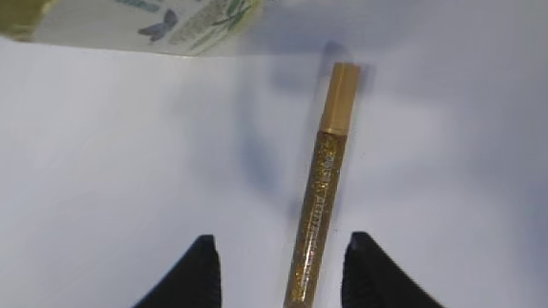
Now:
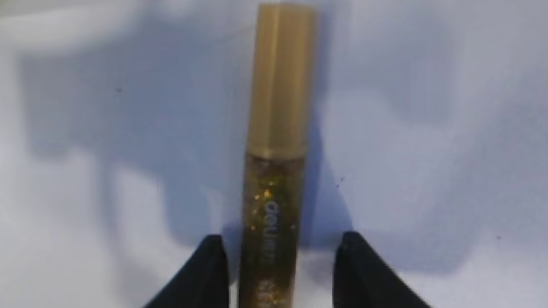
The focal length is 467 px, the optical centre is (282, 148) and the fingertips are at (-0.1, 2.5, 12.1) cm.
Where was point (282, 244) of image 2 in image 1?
[331, 179]
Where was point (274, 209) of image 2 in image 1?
[330, 159]
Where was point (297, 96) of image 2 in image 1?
[347, 103]
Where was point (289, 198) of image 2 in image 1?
[338, 154]
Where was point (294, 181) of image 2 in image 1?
[341, 147]
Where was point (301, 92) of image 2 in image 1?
[349, 102]
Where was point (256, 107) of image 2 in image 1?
[327, 106]
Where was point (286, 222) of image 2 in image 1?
[334, 168]
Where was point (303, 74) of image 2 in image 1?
[351, 93]
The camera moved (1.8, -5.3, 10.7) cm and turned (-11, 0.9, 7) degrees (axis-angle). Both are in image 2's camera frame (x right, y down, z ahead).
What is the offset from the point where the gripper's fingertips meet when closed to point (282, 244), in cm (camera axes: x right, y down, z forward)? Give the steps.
In image 1: (331, 179)
Lens distortion: small
Corrected for the turn = (331, 179) rotated by (11, -0.9, -7) degrees = (322, 83)
Parallax in y = 83 - 244 = -161 px
Pixels from centre = 83 - 148 = -65 px
Depth = (focal length * move down - pixels from centre * move ahead) / parallax = (467 * (-5.3) - (-65) * 10.7) / (-161) = (-2475.1 - (-695.5)) / (-161) = -1779.6 / (-161) = 11.1 cm
Right of the camera = (x - centre x) * depth / focal length = (282 - 282) * 11.1 / 467 = 0.0 cm
Down from the camera = (y - centre y) * depth / focal length = (244 - 148) * 11.1 / 467 = 2.3 cm
From the fingertips = (right, down, depth) - fingertips = (0.0, 2.3, 11.1) - (-0.1, 2.5, 12.1) = (0.1, -0.2, -1.0) cm
Between the fingers? yes
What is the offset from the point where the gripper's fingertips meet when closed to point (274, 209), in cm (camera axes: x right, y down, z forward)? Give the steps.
In image 1: (330, 159)
Lens distortion: small
Corrected for the turn = (330, 159) rotated by (11, -0.9, -7) degrees = (319, 63)
Parallax in y = 63 - 209 = -146 px
Pixels from centre = 63 - 148 = -85 px
Depth = (focal length * move down - pixels from centre * move ahead) / parallax = (467 * (-5.3) - (-85) * 10.7) / (-146) = (-2475.1 - (-909.5)) / (-146) = -1565.6 / (-146) = 10.7 cm
Right of the camera = (x - centre x) * depth / focal length = (274 - 282) * 10.7 / 467 = -0.2 cm
Down from the camera = (y - centre y) * depth / focal length = (209 - 148) * 10.7 / 467 = 1.4 cm
From the fingertips = (right, down, depth) - fingertips = (-0.2, 1.4, 10.7) - (-0.1, 2.5, 12.1) = (-0.1, -1.1, -1.4) cm
Between the fingers? maybe
